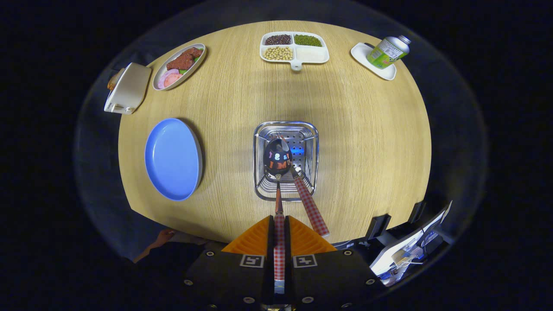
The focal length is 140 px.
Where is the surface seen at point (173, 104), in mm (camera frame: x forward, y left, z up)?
(263, 282, 170)

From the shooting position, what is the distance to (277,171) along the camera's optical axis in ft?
0.613

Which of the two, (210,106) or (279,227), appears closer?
(279,227)

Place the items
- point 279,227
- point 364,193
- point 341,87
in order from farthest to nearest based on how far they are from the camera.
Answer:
point 364,193 → point 341,87 → point 279,227

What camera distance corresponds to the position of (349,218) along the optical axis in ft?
0.890

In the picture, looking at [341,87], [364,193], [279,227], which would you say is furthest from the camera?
[364,193]

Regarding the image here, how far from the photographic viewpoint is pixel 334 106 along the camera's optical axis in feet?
0.799

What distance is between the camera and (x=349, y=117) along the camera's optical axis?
24.4cm

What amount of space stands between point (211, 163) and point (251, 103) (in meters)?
0.165

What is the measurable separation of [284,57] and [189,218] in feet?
1.732

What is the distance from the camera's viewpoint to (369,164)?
0.252 metres

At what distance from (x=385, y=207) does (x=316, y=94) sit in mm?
340

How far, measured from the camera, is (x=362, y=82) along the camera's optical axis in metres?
0.228

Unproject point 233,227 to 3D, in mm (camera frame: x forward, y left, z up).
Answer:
(298, 112, -184)

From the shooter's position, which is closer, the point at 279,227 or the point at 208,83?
the point at 279,227

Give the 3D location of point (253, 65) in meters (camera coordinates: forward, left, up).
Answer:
(0.242, 0.061, 0.245)

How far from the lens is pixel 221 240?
31.2 centimetres

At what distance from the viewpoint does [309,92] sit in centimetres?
24.4

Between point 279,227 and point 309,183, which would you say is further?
point 309,183

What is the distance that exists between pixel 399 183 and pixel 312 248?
318 millimetres

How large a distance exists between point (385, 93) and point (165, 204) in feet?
2.277

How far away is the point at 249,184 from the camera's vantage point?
27.6cm

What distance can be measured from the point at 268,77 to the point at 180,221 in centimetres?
50.4
